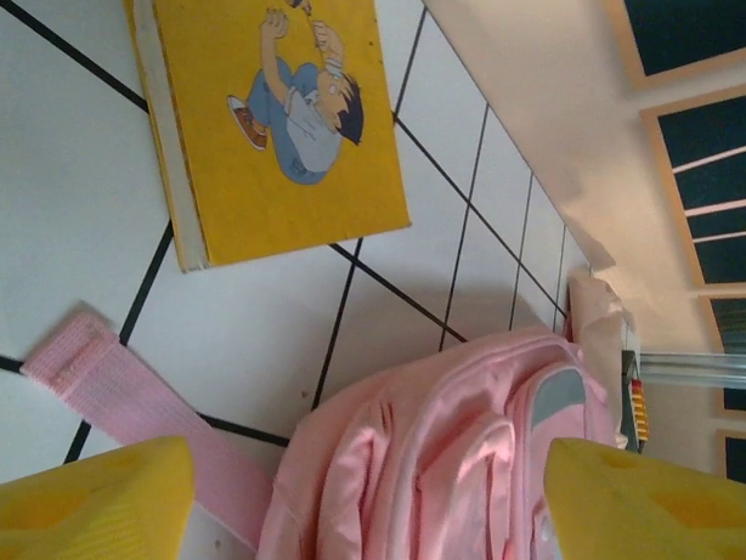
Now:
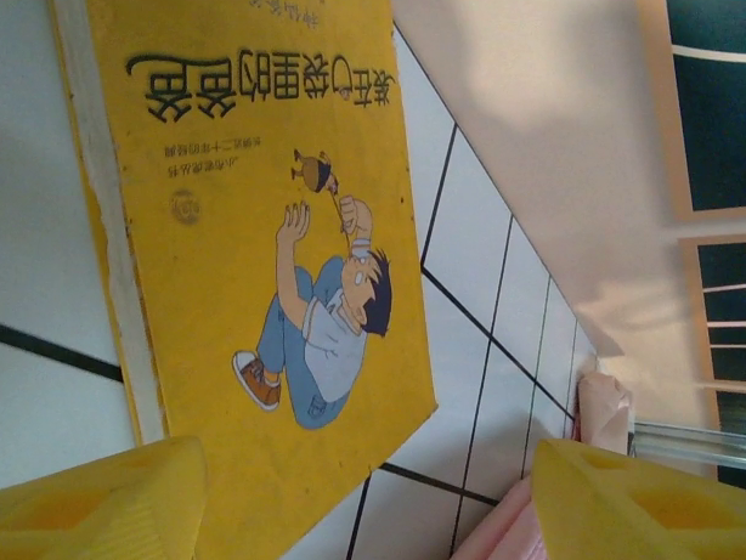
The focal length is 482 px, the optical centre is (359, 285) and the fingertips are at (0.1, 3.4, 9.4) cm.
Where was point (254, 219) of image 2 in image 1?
[242, 9]
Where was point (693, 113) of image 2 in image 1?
out of view
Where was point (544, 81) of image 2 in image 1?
out of view
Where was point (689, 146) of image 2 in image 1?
[629, 4]
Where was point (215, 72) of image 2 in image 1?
out of view
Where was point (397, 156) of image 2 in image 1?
[365, 6]
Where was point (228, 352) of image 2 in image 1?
[224, 92]
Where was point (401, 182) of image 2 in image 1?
[369, 29]
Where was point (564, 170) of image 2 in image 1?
[524, 47]
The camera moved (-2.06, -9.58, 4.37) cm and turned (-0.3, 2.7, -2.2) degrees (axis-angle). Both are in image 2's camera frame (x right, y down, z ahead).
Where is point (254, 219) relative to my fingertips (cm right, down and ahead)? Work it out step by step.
Same point in image 1: (242, 9)
Lens distortion: small
With the camera's turn undone = (242, 9) rotated by (0.3, -2.7, 2.2) degrees = (228, -3)
Shift in y = -3 − 219 = -222 px
Pixels from centre = -3 − 285 = -288 px
Depth = (focal length × move down − pixels from centre × move ahead) / shift = (482 × (-9.58) − (-288) × 4.37) / (-222) = (-4617.56 − (-1258.56)) / (-222) = -3359 / (-222) = 15.1 cm
Right of the camera = (x − centre x) × depth / focal length = (254 − 359) × 15.1 / 482 = -3.3 cm
Down from the camera = (y − centre y) × depth / focal length = (219 − 285) × 15.1 / 482 = -2.1 cm
Offset = (right, down, depth) − fingertips = (-3.3, -2.1, 15.1) − (0.1, 3.4, 9.4) = (-3.4, -5.5, 5.7) cm
Between the fingers? no
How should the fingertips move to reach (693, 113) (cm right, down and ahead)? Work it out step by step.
Same point in image 1: out of view, so can't triangulate
Depth by eye ≈ 24.1 cm
Right of the camera ≈ 16.9 cm
Down from the camera ≈ -8.7 cm
Offset = (right, down, depth) − fingertips = (16.9, -8.7, 24.1) − (0.1, 3.4, 9.4) = (16.8, -12.1, 14.7) cm
Between the fingers? no
